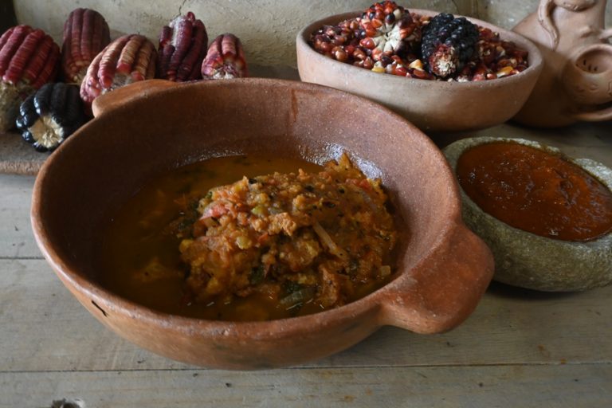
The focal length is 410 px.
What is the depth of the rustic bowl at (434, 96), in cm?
44.3
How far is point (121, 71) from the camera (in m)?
0.399
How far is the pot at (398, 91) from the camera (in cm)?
44.3
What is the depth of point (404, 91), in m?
0.403
